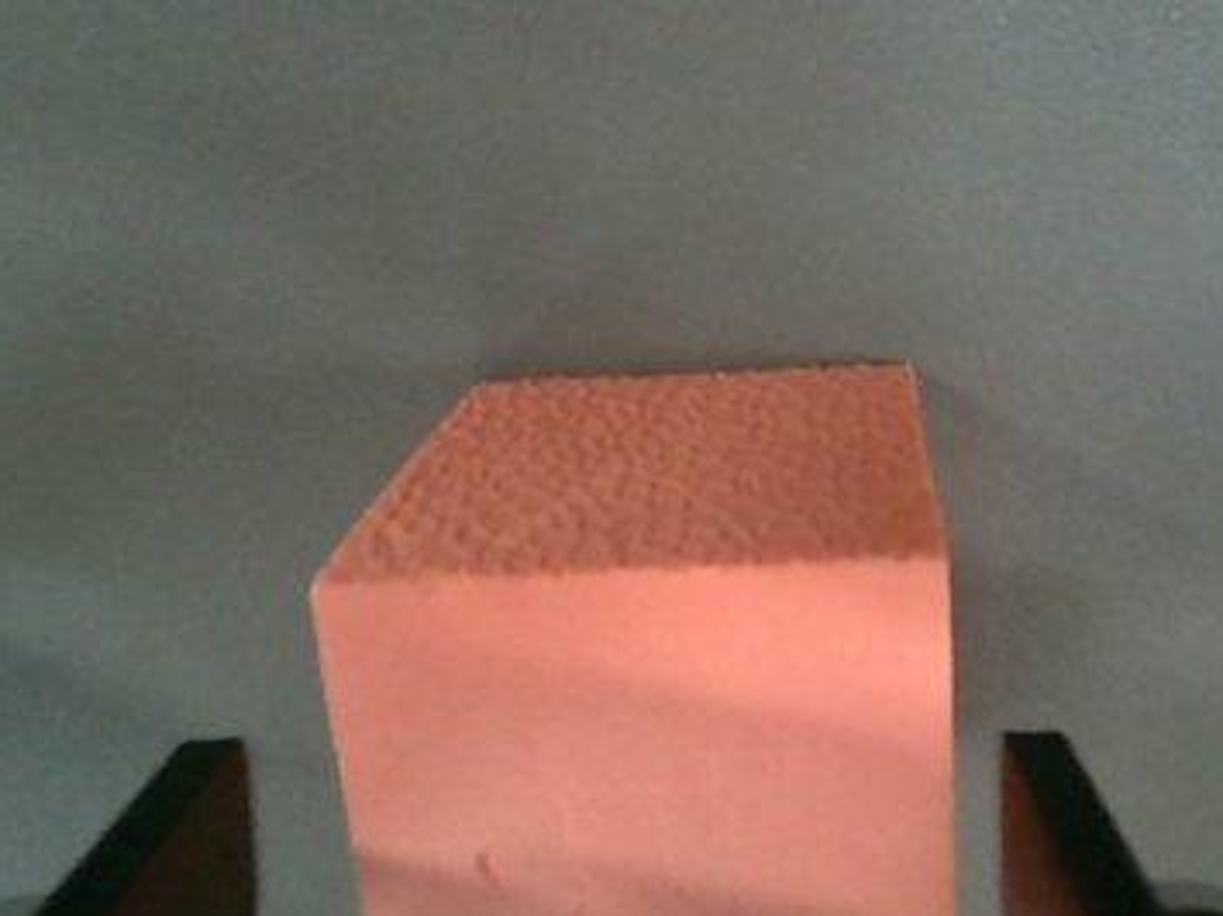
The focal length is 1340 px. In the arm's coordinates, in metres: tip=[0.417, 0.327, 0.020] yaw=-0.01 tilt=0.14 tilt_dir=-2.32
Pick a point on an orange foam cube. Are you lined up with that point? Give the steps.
Orange foam cube: pixel (639, 759)
Spot straight below the gripper: (627, 766)
Offset right in the image: about 0.008 m
Offset up in the image: about 0.026 m
Image right, in the arm's axes = (cos(yaw), sin(yaw)) = (cos(-0.01), sin(-0.01)) = (1.000, -0.010)
Image up, in the arm's axes = (-sin(yaw), cos(yaw)) = (0.010, 1.000)
Move = offset right * image right + offset up * image up = 0.008 * (1.000, -0.010) + 0.026 * (0.010, 1.000) = (0.008, 0.026) m
Goal = tip + move = (0.417, 0.327) + (0.008, 0.026) = (0.425, 0.353) m
Distance to move = sqrt(0.008^2 + 0.026^2) = 0.027 m
Lined up (within 0.02 m)? 0.027 >= 0.02, so no
